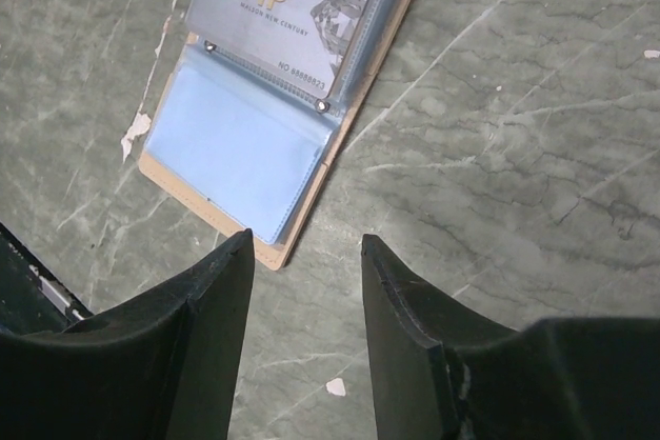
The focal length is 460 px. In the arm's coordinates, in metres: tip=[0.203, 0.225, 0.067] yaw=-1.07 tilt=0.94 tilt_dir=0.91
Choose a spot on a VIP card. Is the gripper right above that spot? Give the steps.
VIP card: at (295, 8)
Spot straight below the gripper: (373, 224)
Offset right in the image ≈ -0.027 m
Offset up in the image ≈ 0.091 m
Image right, in the arm's axes = (cos(yaw), sin(yaw)) = (cos(-1.07), sin(-1.07)) = (0.480, -0.877)
Image up, in the arm's axes = (-sin(yaw), cos(yaw)) = (0.877, 0.480)
Move = offset right · image right + offset up · image up = -0.027 · (0.480, -0.877) + 0.091 · (0.877, 0.480) = (0.067, 0.067) m
Goal = tip + move = (0.203, 0.225) + (0.067, 0.067) = (0.270, 0.292) m
Distance to move = √(0.067² + 0.067²) = 0.095 m
Lined up (within 0.02 m)? 0.095 ≥ 0.02, so no
